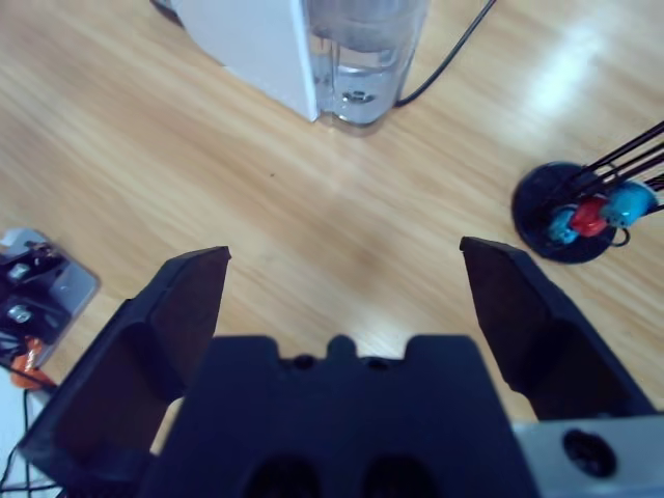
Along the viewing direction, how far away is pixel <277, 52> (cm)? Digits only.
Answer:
26.7
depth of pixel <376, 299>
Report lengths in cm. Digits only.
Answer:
31.7
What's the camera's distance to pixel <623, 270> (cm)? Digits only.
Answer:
32.0
